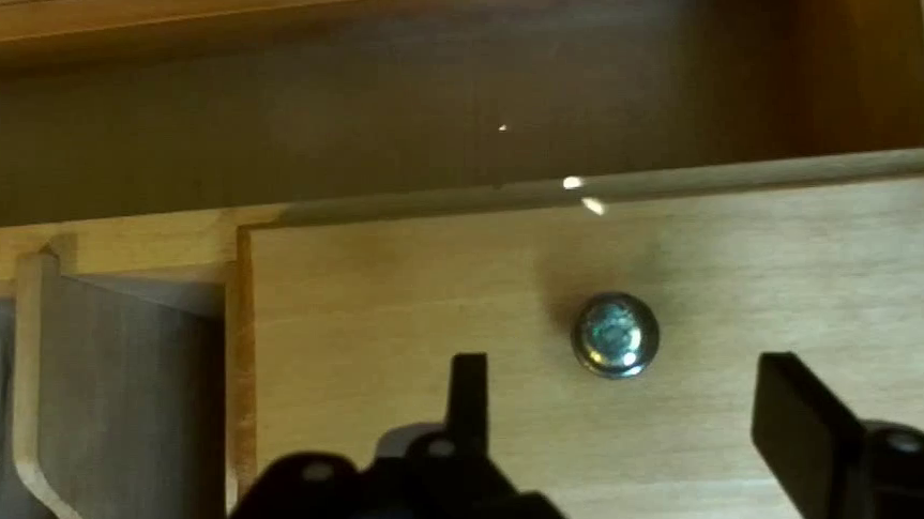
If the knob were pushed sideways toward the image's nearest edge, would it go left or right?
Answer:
Right.
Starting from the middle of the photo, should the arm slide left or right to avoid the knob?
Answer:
Left.
